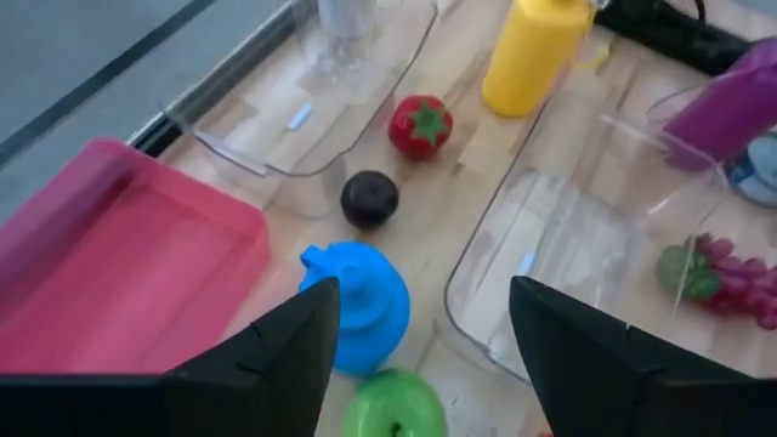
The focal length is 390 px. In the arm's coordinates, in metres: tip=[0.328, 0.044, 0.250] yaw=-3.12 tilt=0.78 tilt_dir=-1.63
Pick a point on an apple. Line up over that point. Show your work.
Apple: pixel (395, 408)
Spot straight below the gripper: (392, 349)
Offset right in the picture ~ 0.006 m
Offset up in the picture ~ -0.033 m
Picture right, in the arm's axes = (cos(yaw), sin(yaw)) = (cos(-3.12), sin(-3.12)) = (-1.000, -0.022)
Picture up, in the arm's axes = (-sin(yaw), cos(yaw)) = (0.022, -1.000)
Move = offset right * picture right + offset up * picture up = 0.006 * (-1.000, -0.022) + (-0.033) * (0.022, -1.000) = (-0.007, 0.033) m
Goal = tip + move = (0.328, 0.044) + (-0.007, 0.033) = (0.321, 0.077) m
Distance to move = sqrt((-0.007)**2 + 0.033**2) = 0.034 m
Lined up before moving (within 0.02 m)? 0.034 >= 0.02, so no
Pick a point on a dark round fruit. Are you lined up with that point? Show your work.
Dark round fruit: pixel (370, 193)
Spot straight below the gripper: (392, 349)
Offset right in the picture ~ -0.014 m
Offset up in the picture ~ 0.149 m
Picture right, in the arm's axes = (cos(yaw), sin(yaw)) = (cos(-3.12), sin(-3.12)) = (-1.000, -0.022)
Picture up, in the arm's axes = (-sin(yaw), cos(yaw)) = (0.022, -1.000)
Move = offset right * picture right + offset up * picture up = -0.014 * (-1.000, -0.022) + 0.149 * (0.022, -1.000) = (0.017, -0.149) m
Goal = tip + move = (0.328, 0.044) + (0.017, -0.149) = (0.345, -0.105) m
Distance to move = sqrt(0.017**2 + (-0.149)**2) = 0.150 m
Lined up (within 0.02 m)? 0.150 >= 0.02, so no
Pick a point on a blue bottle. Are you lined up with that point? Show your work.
Blue bottle: pixel (373, 289)
Spot straight below the gripper: (392, 349)
Offset right in the picture ~ -0.014 m
Offset up in the picture ~ 0.023 m
Picture right, in the arm's axes = (cos(yaw), sin(yaw)) = (cos(-3.12), sin(-3.12)) = (-1.000, -0.022)
Picture up, in the arm's axes = (-sin(yaw), cos(yaw)) = (0.022, -1.000)
Move = offset right * picture right + offset up * picture up = -0.014 * (-1.000, -0.022) + 0.023 * (0.022, -1.000) = (0.015, -0.023) m
Goal = tip + move = (0.328, 0.044) + (0.015, -0.023) = (0.343, 0.021) m
Distance to move = sqrt(0.015**2 + (-0.023)**2) = 0.027 m
Lined up (within 0.02 m)? 0.027 >= 0.02, so no
